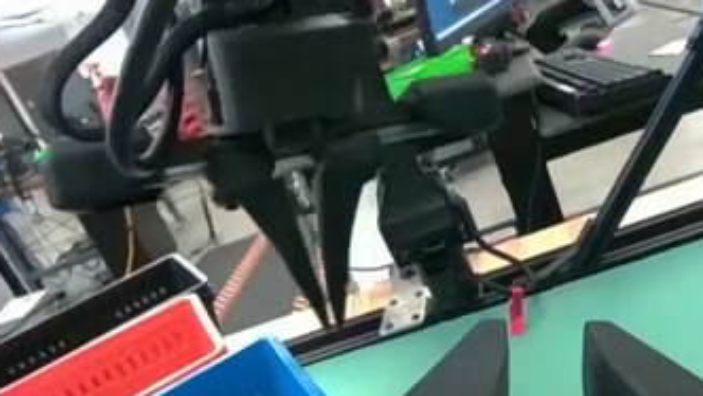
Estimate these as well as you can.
The camera depth at the point at (460, 100) is 30.5 cm.
The point at (524, 172) sits 108.6 cm from the camera.
The actual distance between the point at (284, 329) and the point at (185, 227) is close to 417.2 cm.
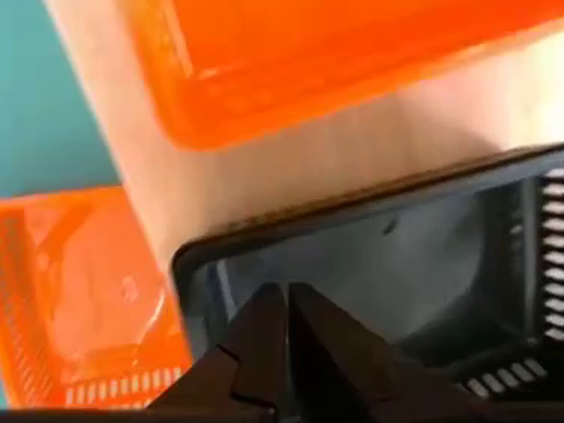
The camera depth at the point at (51, 318) is 31.0 cm.
The point at (18, 102) sits 27.8 cm from the camera.
The actual distance between the point at (113, 96) and the point at (107, 192) is close to 16.6 cm.
